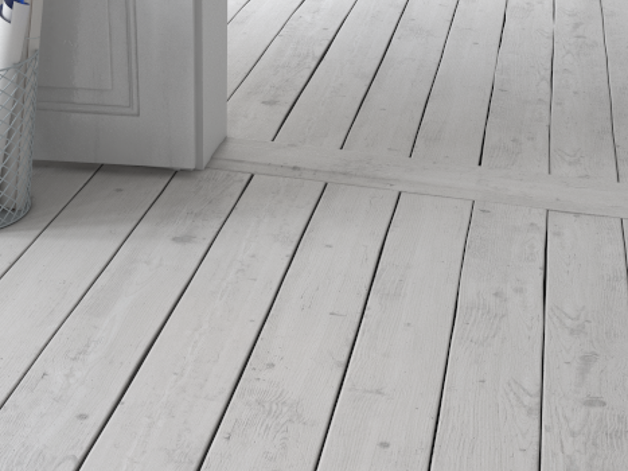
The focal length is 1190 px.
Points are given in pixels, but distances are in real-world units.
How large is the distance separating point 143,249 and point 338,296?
1.41 feet

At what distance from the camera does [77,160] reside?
2796 millimetres

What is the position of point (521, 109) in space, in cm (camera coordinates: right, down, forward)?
(58, -35, 334)

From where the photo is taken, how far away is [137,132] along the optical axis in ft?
9.06

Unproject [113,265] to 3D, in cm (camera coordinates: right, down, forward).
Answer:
(-40, 6, 241)

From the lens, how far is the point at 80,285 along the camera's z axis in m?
2.33

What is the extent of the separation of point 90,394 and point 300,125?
1308 mm

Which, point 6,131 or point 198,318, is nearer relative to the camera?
point 198,318

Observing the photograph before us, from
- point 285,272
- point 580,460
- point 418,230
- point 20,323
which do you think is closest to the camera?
point 580,460

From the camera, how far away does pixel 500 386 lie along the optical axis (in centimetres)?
207

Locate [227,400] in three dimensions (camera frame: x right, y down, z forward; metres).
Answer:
(-0.14, 0.28, 2.00)

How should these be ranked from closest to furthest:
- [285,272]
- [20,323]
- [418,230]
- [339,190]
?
[20,323] < [285,272] < [418,230] < [339,190]

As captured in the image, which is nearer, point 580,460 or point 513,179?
point 580,460

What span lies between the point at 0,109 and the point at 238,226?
0.54m

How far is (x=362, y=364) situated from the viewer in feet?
6.95

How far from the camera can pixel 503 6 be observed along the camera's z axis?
14.1 ft

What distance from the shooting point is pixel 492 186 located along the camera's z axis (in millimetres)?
2835

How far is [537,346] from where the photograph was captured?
2195 mm

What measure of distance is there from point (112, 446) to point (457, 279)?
2.79 ft

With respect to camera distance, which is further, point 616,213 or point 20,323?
point 616,213

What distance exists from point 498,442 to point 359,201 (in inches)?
37.0

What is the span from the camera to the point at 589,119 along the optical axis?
329 centimetres

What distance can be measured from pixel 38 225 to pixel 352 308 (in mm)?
717
